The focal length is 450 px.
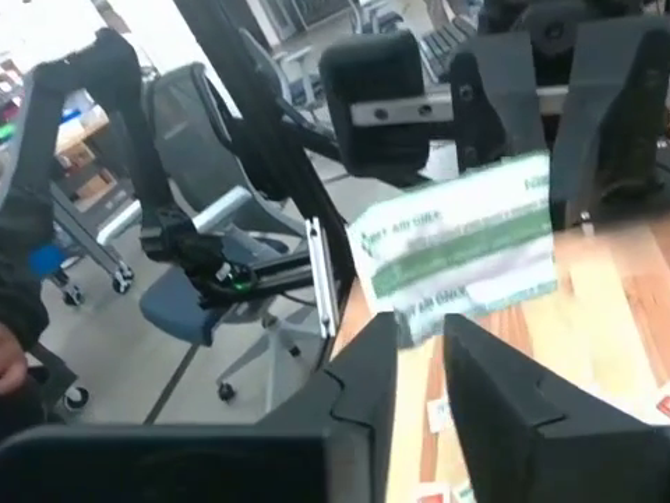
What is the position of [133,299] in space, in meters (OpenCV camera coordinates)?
(-1.320, 0.318, 3.113)

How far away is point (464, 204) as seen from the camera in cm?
12.3

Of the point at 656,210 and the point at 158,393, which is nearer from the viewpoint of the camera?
the point at 656,210

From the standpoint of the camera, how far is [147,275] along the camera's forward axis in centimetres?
327.5

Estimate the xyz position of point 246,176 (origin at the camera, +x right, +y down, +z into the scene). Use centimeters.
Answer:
(-26.5, -22.7, 140.7)

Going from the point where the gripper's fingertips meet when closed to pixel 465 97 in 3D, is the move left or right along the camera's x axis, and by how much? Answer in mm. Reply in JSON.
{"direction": "right", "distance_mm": 29}

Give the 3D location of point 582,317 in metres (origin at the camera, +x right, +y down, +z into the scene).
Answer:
(0.235, 0.063, 0.407)

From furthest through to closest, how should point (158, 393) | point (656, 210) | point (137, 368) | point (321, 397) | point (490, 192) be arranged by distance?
point (137, 368) → point (158, 393) → point (656, 210) → point (490, 192) → point (321, 397)

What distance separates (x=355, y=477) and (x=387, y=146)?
0.613ft

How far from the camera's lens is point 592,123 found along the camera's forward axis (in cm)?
12.7

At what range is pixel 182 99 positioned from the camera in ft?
4.733

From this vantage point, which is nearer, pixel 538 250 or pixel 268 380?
pixel 538 250

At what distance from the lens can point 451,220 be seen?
0.124 m

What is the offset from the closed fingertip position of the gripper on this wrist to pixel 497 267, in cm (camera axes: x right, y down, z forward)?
(2.6, -1.4, 1.8)

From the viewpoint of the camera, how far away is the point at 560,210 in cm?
11.7

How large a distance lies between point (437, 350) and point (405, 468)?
0.127 meters

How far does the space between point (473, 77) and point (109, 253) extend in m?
3.408

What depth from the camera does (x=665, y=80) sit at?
0.138m

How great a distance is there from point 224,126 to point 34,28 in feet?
11.514

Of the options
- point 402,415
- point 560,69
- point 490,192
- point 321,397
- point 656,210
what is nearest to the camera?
point 321,397

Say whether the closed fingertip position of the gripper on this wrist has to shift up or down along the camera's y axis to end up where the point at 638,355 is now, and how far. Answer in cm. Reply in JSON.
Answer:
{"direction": "down", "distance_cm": 6.8}

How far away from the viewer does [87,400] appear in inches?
91.25

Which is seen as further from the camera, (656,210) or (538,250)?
(656,210)

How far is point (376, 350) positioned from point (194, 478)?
5.0 cm

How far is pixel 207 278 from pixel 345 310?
9.81 inches

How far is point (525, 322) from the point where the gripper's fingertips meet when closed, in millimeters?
375

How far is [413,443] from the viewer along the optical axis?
393mm
